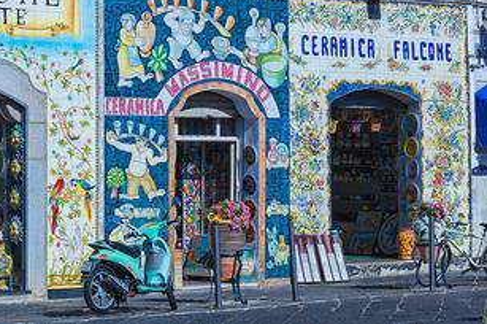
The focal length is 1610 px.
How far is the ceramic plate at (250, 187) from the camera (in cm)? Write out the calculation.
Edge pixels: (248, 174), (248, 197)
Real size ≈ 31.9 cm
Apparent size = 197 − 174 = 23 px
Depth = focal length × real size ÷ apparent size = 1610 × 31.9 ÷ 23 = 2233.0 cm
